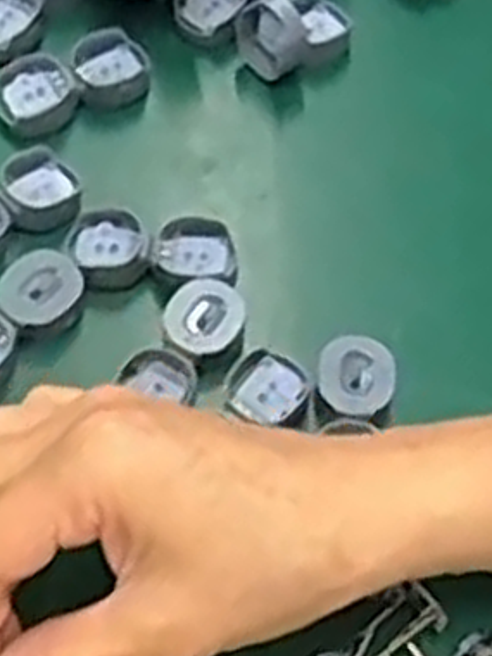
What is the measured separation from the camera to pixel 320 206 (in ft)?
1.507

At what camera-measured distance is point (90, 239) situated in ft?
1.451

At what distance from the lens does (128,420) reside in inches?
12.54

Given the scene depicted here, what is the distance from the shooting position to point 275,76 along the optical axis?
1.615ft

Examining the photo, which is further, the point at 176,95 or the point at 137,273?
the point at 176,95

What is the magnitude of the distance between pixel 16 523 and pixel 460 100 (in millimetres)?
266

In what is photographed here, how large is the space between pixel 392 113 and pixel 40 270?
5.98 inches

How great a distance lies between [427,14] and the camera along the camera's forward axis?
517 millimetres

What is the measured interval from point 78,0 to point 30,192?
0.093 metres

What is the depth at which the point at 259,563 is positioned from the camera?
1.033 ft

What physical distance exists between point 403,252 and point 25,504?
0.192 meters

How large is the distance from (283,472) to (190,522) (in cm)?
2.7

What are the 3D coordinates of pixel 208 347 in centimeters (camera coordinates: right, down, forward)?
(-1.2, 0.7, 41.7)

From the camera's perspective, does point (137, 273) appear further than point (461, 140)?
No

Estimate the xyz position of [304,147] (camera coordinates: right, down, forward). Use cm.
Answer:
(2.1, -6.5, 47.5)

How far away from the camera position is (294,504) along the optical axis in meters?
0.317

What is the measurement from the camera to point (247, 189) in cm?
45.9

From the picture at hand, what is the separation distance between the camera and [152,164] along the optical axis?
465mm

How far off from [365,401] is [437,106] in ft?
0.463

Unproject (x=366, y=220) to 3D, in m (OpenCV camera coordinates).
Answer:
(0.043, -0.038, 0.463)
